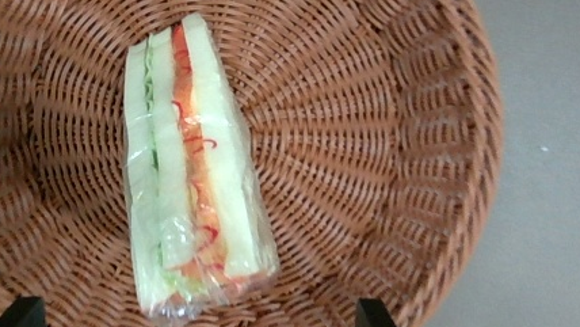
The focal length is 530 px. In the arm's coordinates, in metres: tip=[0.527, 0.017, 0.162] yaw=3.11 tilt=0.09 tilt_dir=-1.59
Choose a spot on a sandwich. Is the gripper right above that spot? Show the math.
Sandwich: pixel (191, 171)
Going straight down, the gripper lands at: (211, 269)
Gap right in the picture ~ -0.009 m
Gap up in the picture ~ 0.034 m
Picture right, in the arm's axes = (cos(yaw), sin(yaw)) = (cos(3.11), sin(3.11)) = (-1.000, 0.032)
Picture up, in the arm's axes = (-sin(yaw), cos(yaw)) = (-0.032, -1.000)
Move = gap right * picture right + gap up * picture up = -0.009 * (-1.000, 0.032) + 0.034 * (-0.032, -1.000) = (0.008, -0.034) m
New position = tip + move = (0.527, 0.017) + (0.008, -0.034) = (0.535, -0.017) m
Distance to move = sqrt(0.008**2 + (-0.034)**2) = 0.035 m
Lined up (within 0.02 m)? 0.035 >= 0.02, so no
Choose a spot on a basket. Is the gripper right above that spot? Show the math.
Basket: pixel (403, 78)
Going straight down, the gripper lands at: (211, 269)
Gap right in the picture ~ 0.105 m
Gap up in the picture ~ 0.074 m
Picture right, in the arm's axes = (cos(yaw), sin(yaw)) = (cos(3.11), sin(3.11)) = (-1.000, 0.032)
Picture up, in the arm's axes = (-sin(yaw), cos(yaw)) = (-0.032, -1.000)
Move = gap right * picture right + gap up * picture up = 0.105 * (-1.000, 0.032) + 0.074 * (-0.032, -1.000) = (-0.107, -0.071) m
New position = tip + move = (0.527, 0.017) + (-0.107, -0.071) = (0.420, -0.054) m
Distance to move = sqrt((-0.107)**2 + (-0.071)**2) = 0.128 m
Lined up (within 0.02 m)? 0.128 >= 0.02, so no
